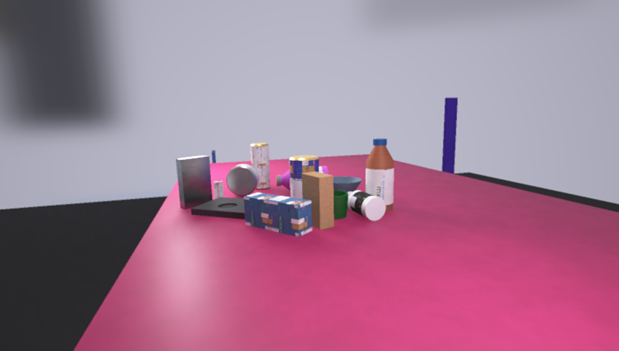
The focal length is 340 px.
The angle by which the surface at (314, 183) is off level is 90 degrees.
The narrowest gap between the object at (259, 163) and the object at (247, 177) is 0.046 m.
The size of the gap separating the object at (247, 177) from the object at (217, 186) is 0.036 m.
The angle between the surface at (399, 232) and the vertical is 90 degrees.
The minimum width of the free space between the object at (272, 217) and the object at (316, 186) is 0.015 m.
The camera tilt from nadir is 80 degrees.
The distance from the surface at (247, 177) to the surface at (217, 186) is 0.083 m.
